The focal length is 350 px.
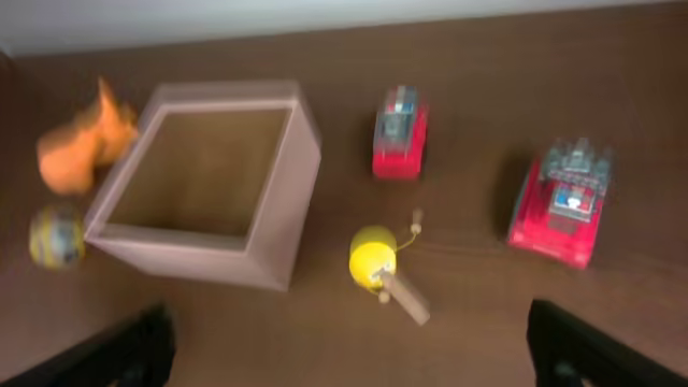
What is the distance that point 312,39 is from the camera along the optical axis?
0.626 m

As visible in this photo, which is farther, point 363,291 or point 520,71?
point 520,71

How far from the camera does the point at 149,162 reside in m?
0.416

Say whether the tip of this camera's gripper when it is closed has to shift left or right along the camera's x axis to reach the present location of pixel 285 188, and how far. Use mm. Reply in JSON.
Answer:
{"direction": "left", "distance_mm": 57}

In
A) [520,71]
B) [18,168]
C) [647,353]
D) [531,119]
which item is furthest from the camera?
[18,168]

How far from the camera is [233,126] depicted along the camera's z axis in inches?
17.55

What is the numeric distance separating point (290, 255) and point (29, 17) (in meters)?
0.853

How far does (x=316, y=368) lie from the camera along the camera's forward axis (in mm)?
329

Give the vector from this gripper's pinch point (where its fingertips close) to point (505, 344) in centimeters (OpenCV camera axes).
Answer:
(14.6, 10.0, 21.2)

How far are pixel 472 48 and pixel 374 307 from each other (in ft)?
1.352

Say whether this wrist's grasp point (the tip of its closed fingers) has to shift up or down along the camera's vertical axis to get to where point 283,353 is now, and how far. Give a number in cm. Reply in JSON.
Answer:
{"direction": "down", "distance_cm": 12.4}

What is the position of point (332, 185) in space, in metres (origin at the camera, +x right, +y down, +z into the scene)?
(-0.010, -0.008, 0.441)

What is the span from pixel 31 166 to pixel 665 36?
989 millimetres

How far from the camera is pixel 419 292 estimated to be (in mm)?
347

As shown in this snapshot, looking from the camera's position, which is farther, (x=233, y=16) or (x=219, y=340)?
(x=233, y=16)

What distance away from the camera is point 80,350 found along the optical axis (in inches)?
2.60

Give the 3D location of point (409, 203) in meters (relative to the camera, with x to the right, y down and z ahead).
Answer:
(0.079, 0.013, 0.404)

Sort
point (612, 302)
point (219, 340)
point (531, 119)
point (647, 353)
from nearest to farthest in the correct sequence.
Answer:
point (647, 353)
point (612, 302)
point (219, 340)
point (531, 119)

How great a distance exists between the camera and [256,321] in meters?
0.365

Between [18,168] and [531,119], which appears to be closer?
[531,119]

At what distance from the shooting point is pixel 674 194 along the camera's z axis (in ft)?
1.140

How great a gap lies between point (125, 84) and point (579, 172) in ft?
2.495

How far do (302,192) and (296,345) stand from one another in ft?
0.541

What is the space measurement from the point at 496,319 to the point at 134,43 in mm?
857

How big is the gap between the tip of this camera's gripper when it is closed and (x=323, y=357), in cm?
27.0

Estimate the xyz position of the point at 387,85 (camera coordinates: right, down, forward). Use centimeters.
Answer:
(6.9, -15.9, 51.9)

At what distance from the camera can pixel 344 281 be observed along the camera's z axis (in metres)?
0.370
